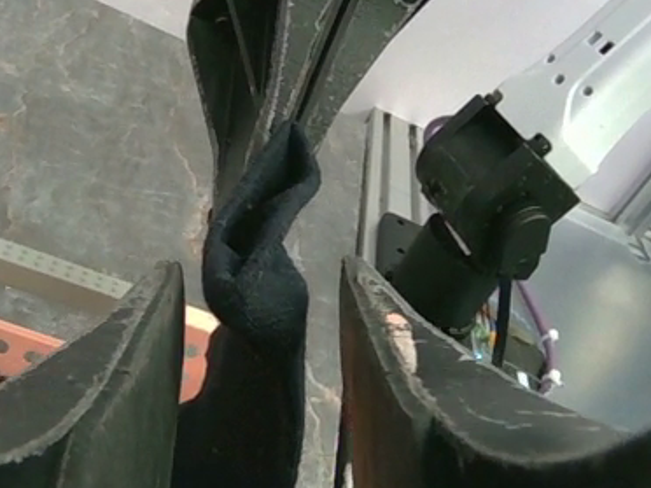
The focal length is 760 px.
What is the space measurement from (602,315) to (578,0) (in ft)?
0.969

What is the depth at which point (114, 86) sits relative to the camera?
59.3 centimetres

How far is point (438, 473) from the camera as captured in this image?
68 mm

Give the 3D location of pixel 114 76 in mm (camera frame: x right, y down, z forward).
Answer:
(-175, -139, 606)

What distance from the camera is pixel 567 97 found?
0.427 meters

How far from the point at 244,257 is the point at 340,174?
1.648 feet

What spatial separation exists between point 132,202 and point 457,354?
16.47 inches

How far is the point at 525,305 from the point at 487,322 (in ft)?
0.212

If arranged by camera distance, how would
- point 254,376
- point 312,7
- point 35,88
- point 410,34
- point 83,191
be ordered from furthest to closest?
point 410,34 → point 35,88 → point 83,191 → point 312,7 → point 254,376

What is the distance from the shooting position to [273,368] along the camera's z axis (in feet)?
0.492

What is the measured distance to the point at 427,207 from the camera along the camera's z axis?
668 millimetres

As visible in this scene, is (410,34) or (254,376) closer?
(254,376)

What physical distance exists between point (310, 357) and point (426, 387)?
0.374 metres

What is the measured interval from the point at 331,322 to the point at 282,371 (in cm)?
34.1

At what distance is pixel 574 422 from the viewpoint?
7.7 centimetres

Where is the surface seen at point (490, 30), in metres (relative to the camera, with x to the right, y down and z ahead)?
(0.160, -0.209, 0.736)

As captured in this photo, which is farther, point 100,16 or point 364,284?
point 100,16

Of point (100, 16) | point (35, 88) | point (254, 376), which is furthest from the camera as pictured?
point (100, 16)

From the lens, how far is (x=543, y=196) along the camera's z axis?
44.4 cm

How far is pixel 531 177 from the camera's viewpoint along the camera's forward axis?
1.418 ft

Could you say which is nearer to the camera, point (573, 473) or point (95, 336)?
point (573, 473)

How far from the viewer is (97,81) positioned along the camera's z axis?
58.6 centimetres

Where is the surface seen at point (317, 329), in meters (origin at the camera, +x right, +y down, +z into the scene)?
(-0.006, 0.053, 0.478)
